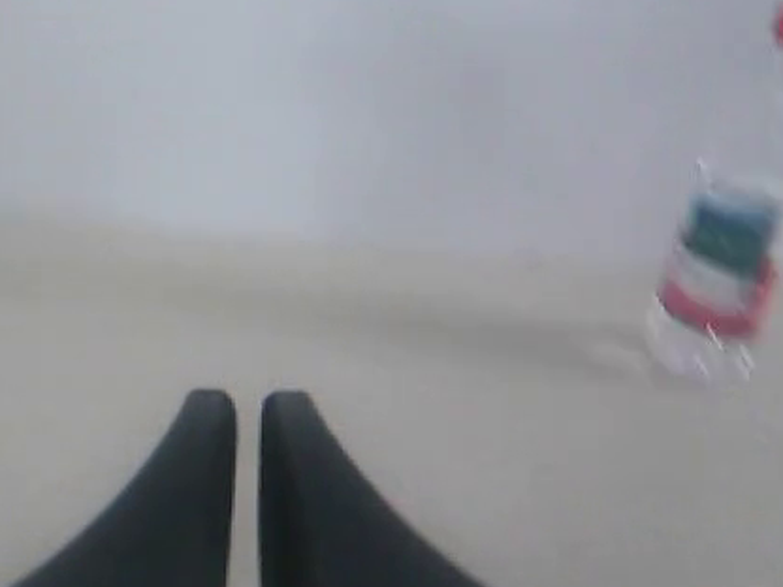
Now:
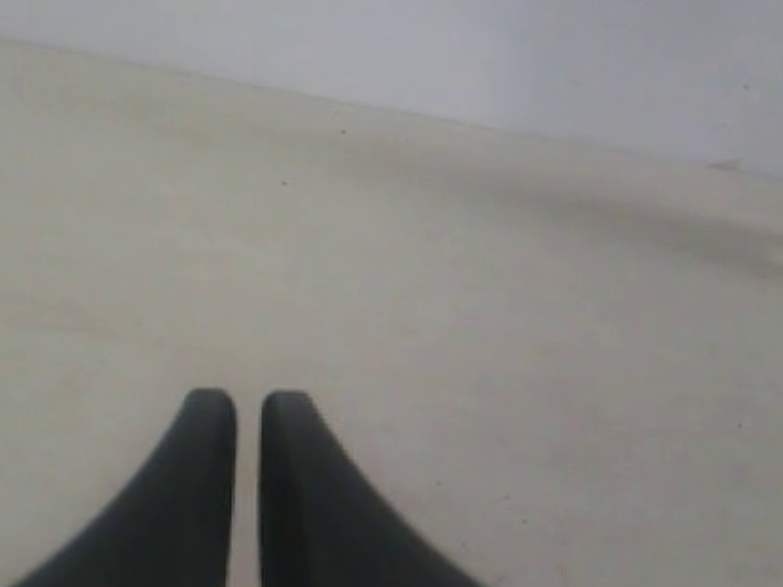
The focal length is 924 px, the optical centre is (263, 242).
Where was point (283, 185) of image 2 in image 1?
[104, 334]
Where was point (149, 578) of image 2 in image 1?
on the gripper
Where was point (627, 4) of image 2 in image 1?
[411, 129]
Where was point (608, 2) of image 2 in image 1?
[394, 129]
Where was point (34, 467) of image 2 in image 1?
out of view
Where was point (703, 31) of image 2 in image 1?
[480, 147]
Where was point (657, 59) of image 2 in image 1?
[445, 175]
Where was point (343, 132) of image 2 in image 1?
[164, 271]
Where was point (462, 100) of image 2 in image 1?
[275, 228]
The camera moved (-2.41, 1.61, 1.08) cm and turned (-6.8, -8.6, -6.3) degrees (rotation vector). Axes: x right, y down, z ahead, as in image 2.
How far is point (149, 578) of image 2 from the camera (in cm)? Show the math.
Match in image 1: it moves with the camera, so can't triangulate
Estimated depth ≈ 7.1 cm
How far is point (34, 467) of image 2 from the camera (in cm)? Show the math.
Match in image 1: out of view, so can't triangulate
Estimated depth ≈ 33.9 cm
